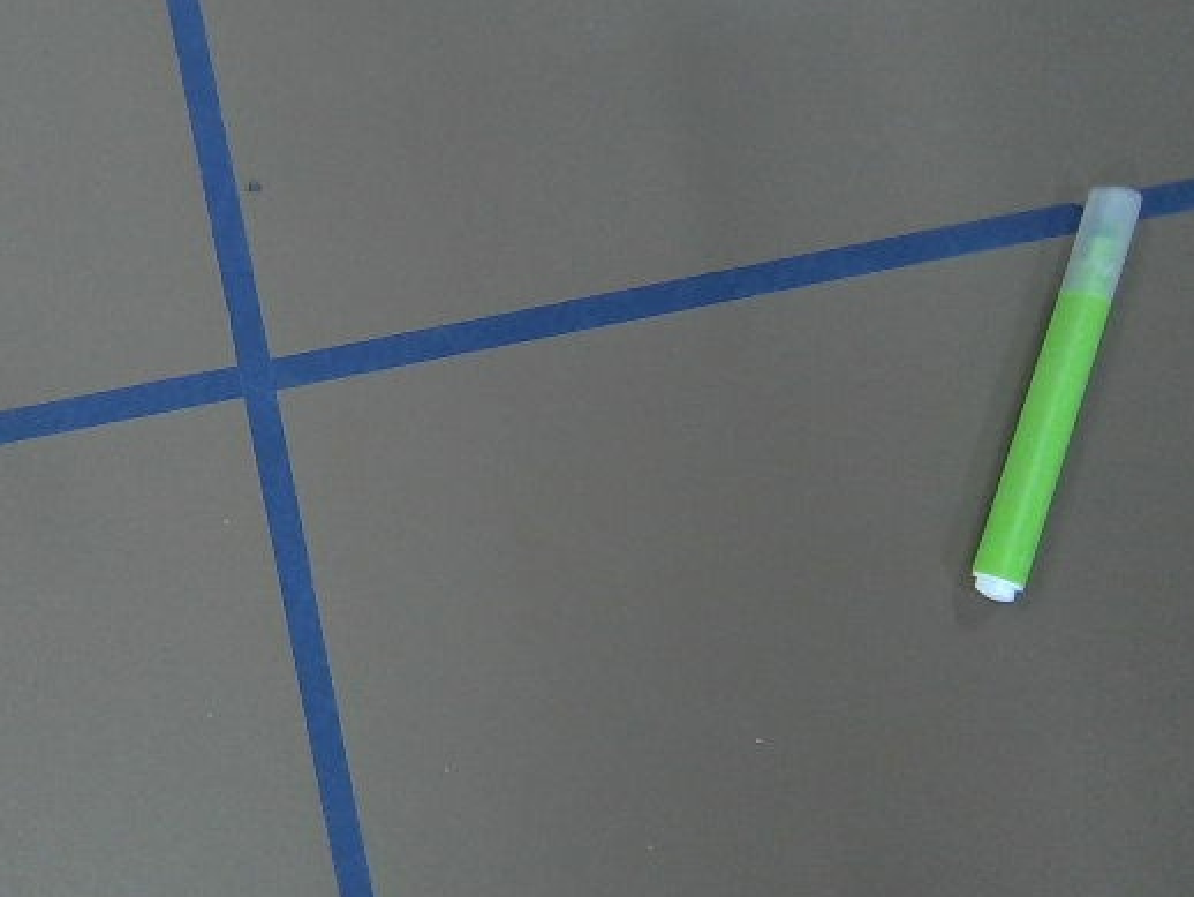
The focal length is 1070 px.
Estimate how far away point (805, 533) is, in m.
0.34
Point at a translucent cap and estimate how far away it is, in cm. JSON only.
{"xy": [1112, 210], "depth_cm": 33.5}
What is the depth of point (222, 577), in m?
0.33
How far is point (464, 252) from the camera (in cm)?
33.9
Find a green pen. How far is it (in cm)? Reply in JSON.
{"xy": [1070, 344], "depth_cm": 33.3}
